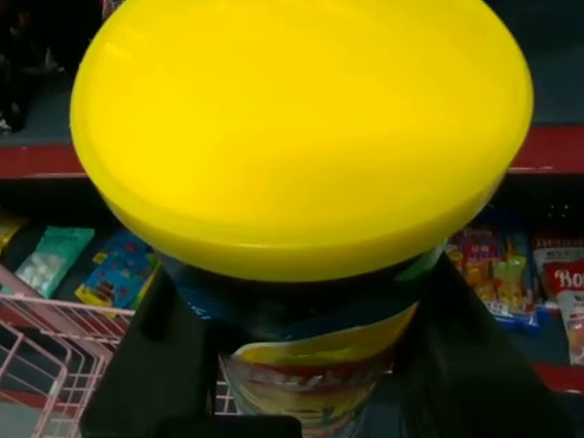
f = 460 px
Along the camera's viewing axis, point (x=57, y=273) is eighty-eight centimetres out.
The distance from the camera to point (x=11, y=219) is one hundred four centimetres.
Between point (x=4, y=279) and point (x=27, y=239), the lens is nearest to point (x=4, y=279).
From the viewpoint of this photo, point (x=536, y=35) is fifty-one centimetres away.
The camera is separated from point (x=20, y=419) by one hundred eighteen centimetres.
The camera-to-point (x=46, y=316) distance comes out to sixty-two centimetres.
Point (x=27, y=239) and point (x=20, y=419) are fifty-five centimetres apart.
